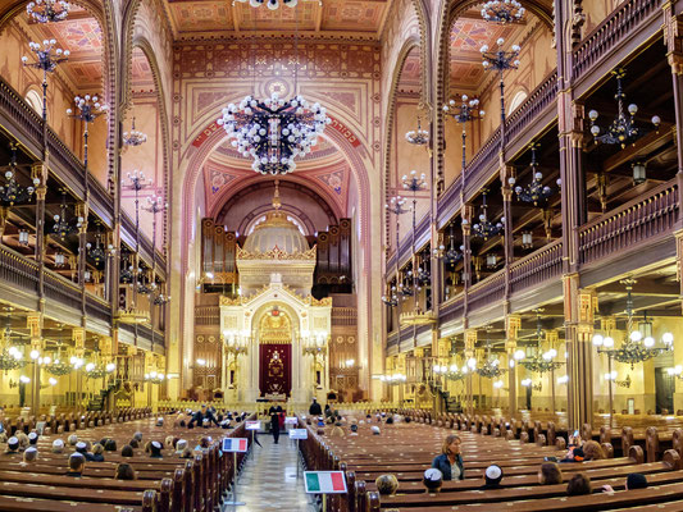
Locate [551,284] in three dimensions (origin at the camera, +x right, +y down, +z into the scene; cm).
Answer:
(508, 71, 2182)

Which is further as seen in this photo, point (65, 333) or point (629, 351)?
point (65, 333)

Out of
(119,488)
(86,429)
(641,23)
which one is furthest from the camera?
(86,429)

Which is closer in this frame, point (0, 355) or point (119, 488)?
point (119, 488)

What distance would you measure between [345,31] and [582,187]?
26669mm

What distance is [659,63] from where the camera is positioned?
18.1 meters

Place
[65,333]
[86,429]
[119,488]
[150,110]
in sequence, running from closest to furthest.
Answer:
[119,488] < [86,429] < [65,333] < [150,110]

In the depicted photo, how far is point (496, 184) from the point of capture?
2782cm

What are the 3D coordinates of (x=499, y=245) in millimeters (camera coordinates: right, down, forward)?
(6325, -442, 36022)

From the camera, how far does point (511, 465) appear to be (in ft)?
39.9

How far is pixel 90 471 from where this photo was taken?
9841 mm

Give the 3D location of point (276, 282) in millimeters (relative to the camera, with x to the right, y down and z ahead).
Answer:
(-3817, 1523, 49515)

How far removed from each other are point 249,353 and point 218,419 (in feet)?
60.7

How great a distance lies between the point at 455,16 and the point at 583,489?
2495 centimetres

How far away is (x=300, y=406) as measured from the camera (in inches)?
1820

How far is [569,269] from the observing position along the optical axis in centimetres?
2015

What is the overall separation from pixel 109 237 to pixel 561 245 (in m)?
17.1

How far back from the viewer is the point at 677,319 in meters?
30.5

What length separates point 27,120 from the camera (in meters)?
21.8

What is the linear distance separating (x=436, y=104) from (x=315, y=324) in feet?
64.2

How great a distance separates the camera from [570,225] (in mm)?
20236

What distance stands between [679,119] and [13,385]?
99.4ft

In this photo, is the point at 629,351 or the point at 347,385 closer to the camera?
the point at 629,351
